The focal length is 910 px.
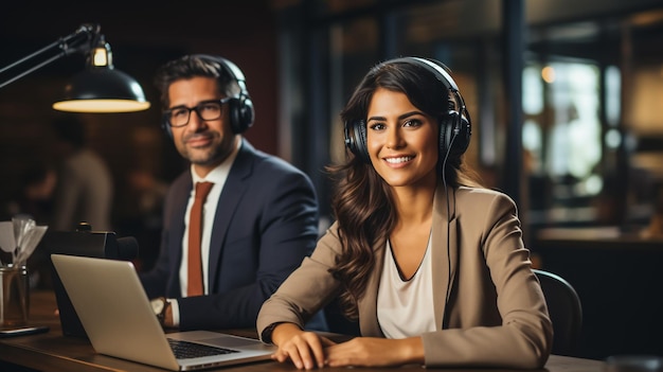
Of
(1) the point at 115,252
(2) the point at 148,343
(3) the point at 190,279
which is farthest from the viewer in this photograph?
(3) the point at 190,279

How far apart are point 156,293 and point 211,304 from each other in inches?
25.5

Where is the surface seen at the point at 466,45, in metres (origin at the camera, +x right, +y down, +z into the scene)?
(1.39, -1.45, 9.31)

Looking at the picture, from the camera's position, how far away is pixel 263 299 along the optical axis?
2.62 metres

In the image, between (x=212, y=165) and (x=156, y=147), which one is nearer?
(x=212, y=165)

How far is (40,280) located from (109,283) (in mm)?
2983

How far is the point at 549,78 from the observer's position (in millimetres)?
9703

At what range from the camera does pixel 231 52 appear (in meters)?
7.81

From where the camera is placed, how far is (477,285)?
2.14m

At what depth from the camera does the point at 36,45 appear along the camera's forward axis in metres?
6.84

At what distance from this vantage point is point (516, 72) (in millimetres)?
5348

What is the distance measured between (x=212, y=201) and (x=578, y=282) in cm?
310

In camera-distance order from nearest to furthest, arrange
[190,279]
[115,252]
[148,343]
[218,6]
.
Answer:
1. [148,343]
2. [115,252]
3. [190,279]
4. [218,6]

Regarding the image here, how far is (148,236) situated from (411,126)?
510 cm

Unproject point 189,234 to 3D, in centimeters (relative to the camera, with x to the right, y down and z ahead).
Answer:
(-47, 16, 296)

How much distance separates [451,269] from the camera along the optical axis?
2145mm

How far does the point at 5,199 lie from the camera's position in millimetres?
7383

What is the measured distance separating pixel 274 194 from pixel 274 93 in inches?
205

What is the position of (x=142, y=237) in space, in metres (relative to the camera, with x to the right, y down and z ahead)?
(-1.48, 0.41, 7.07)

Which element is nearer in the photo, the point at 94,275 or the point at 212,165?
the point at 94,275

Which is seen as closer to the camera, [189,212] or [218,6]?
[189,212]

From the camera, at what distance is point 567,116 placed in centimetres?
966

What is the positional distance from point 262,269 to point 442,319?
790 mm
